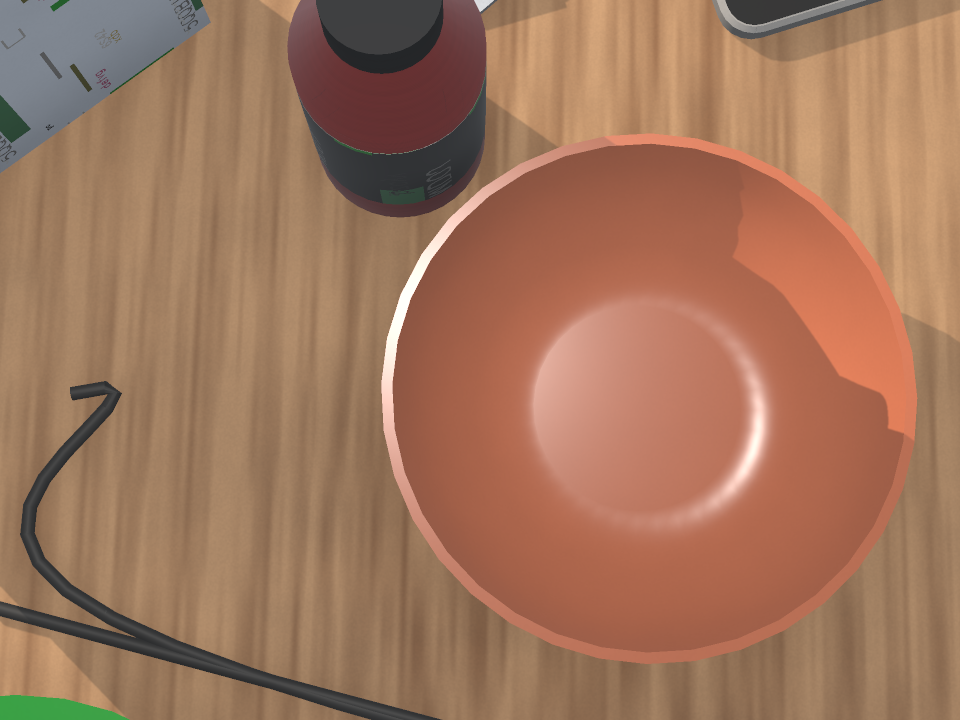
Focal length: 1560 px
Prompt: how far between point (19, 196) and the bowl at (649, 398)
No need to be exact. Don't use digits.
Response: One hundred ninety-nine millimetres.

Prompt: Report the depth value at point (19, 196). No need to be exact. Don't use digits.
Response: Four hundred seventy-one millimetres.

Prompt: Camera-to-point (746, 6) range? No need to be exact. Don't use digits.
Response: Four hundred seventy-three millimetres.

Prompt: Measure point (760, 199) to point (470, 389), straight line. No need to be exact. Don't use digits.
Response: Ninety-nine millimetres.

Prompt: What distance separates the bowl at (649, 398) from the camera? No need to be exact. Don't use digits.
Response: Four hundred fifty-seven millimetres.

Prompt: What's the distance to point (839, 305) from the camera position? No need to be exact. Don't use digits.
Response: Four hundred forty-two millimetres.

Prompt: Looking at this photo, what's the depth of point (267, 628)? No need to be exact. Don't use digits.
Response: Four hundred forty-nine millimetres.

